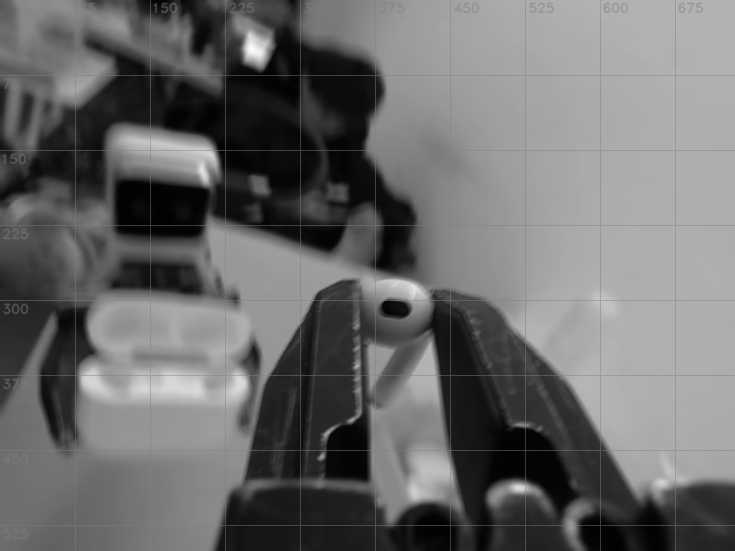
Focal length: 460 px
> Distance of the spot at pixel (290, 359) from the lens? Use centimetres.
That's 6.8 centimeters.
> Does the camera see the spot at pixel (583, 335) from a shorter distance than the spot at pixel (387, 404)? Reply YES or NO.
NO.
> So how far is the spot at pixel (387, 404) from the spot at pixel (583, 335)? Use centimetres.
Around 59.3 centimeters.
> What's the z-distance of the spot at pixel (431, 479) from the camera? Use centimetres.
It's about 40.5 centimeters away.
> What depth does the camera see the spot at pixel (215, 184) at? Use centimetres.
Approximately 20.2 centimeters.
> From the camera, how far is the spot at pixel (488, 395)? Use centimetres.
Maybe 6.3 centimeters.
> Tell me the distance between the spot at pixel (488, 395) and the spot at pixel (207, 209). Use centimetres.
Somewhere around 16.8 centimeters.
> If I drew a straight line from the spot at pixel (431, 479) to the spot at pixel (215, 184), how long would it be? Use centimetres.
I'd say 32.3 centimeters.
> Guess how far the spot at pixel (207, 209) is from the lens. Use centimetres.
Estimated at 20.0 centimeters.
